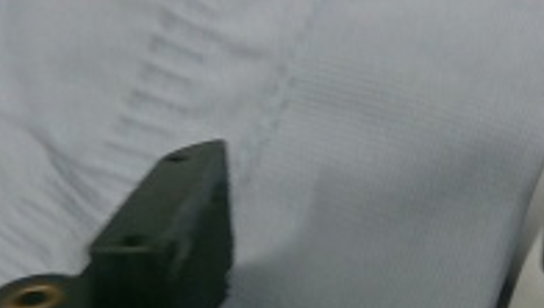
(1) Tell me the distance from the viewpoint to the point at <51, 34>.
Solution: about 6.6 in
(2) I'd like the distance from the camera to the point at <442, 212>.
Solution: about 3.9 in
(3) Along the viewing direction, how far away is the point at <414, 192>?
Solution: about 4.0 in
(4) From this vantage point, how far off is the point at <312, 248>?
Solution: about 4.1 in
